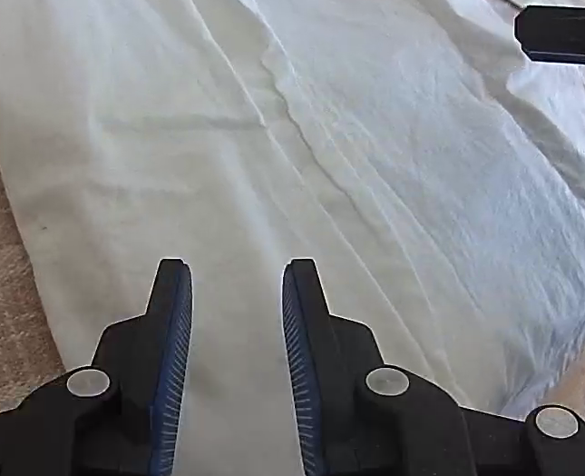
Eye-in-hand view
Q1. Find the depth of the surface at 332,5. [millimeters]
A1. 267

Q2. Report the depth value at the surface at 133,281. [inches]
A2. 6.2

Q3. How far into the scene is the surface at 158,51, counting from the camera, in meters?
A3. 0.204

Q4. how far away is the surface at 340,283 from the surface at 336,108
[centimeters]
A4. 8.0

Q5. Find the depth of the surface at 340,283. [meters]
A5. 0.186

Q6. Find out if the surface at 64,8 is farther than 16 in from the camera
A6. No

